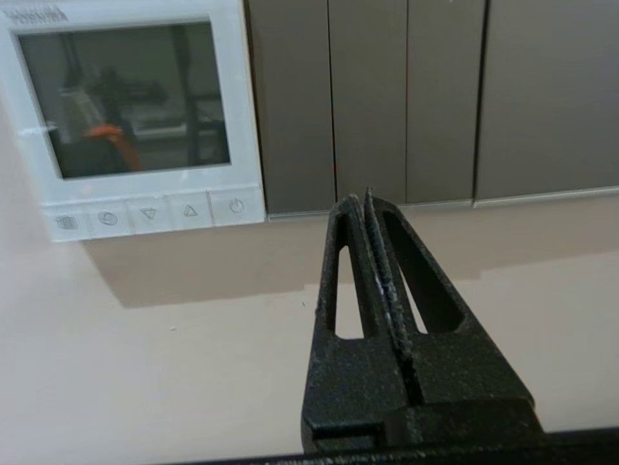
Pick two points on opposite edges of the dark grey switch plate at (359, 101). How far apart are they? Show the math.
Real span ~ 2.7 cm
Endpoints: (333, 101), (405, 101)
Apparent span = 405 - 333 = 72 px
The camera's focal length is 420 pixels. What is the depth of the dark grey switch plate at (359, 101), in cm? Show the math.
Distance = focal length * real span / apparent span = 420 * 2.7 / 72 = 15.8 cm
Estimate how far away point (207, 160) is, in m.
0.150
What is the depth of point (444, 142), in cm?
15.7
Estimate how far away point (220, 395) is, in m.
0.215
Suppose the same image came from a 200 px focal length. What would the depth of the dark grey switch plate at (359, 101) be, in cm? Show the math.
Distance = focal length * real span / apparent span = 200 * 2.7 / 72 = 7.5 cm
